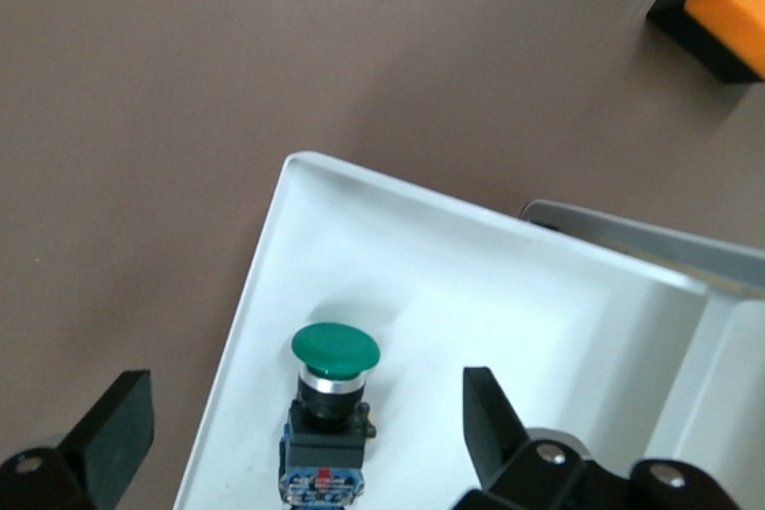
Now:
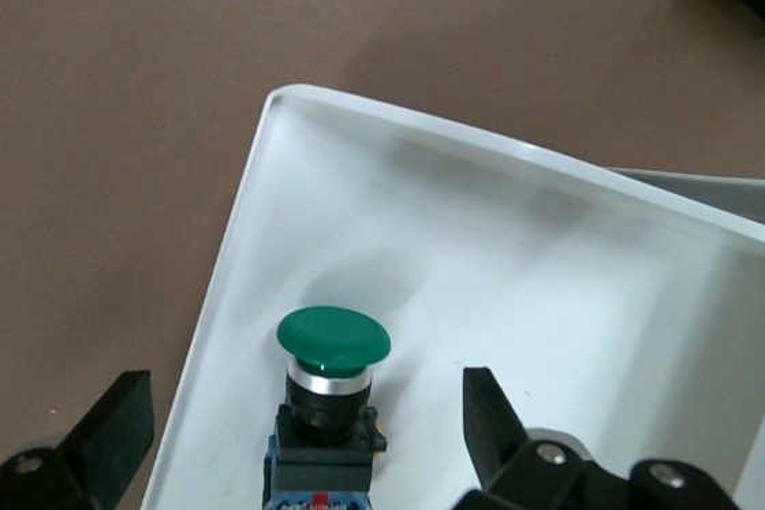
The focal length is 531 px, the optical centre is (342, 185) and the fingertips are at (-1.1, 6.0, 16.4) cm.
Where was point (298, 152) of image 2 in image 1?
[310, 202]
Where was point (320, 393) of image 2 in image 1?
[325, 392]
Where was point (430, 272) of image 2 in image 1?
[415, 297]
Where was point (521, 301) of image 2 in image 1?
[489, 320]
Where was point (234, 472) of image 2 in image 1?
[255, 452]
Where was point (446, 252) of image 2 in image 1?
[427, 281]
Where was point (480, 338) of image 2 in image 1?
[453, 349]
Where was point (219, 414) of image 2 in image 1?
[244, 407]
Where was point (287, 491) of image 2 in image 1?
[298, 467]
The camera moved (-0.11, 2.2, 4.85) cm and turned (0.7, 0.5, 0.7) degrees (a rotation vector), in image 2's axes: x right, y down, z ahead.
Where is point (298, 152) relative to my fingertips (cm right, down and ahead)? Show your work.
Same point in image 1: (310, 202)
Lens distortion: small
With the camera's turn undone = (310, 202) rotated by (-0.7, -0.5, -0.7) degrees = (306, 209)
Parallax in y = 209 − 152 = 57 px
Pixels from centre = 209 − 185 = 24 px
Depth = (focal length × move down − pixels from centre × move ahead) / parallax = (531 × 2.2 − 24 × 4.85) / 57 = (1168.2 − 116.4) / 57 = 1051.8 / 57 = 18.5 cm
Right of the camera = (x − centre x) × depth / focal length = (298 − 342) × 18.5 / 531 = -1.5 cm
Down from the camera = (y − centre y) × depth / focal length = (152 − 185) × 18.5 / 531 = -1.1 cm
From the fingertips = (right, down, depth) − fingertips = (-1.5, -1.1, 18.5) − (-1.1, 6.0, 16.4) = (-0.4, -7.1, 2.1) cm
Between the fingers? no
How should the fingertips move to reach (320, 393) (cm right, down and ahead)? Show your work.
Same point in image 1: (325, 392)
Lens distortion: small
With the camera's turn undone = (325, 392) rotated by (-0.7, -0.5, -0.7) degrees = (323, 400)
Parallax in y = 400 − 393 = 7 px, too small to triangulate
Depth ≈ 16.6 cm
Right of the camera = (x − centre x) × depth / focal length = (320 − 342) × 16.6 / 531 = -0.7 cm
Down from the camera = (y − centre y) × depth / focal length = (393 − 185) × 16.6 / 531 = 6.5 cm
From the fingertips = (right, down, depth) − fingertips = (-0.7, 6.5, 16.6) − (-1.1, 6.0, 16.4) = (0.4, 0.5, 0.2) cm
Between the fingers? yes
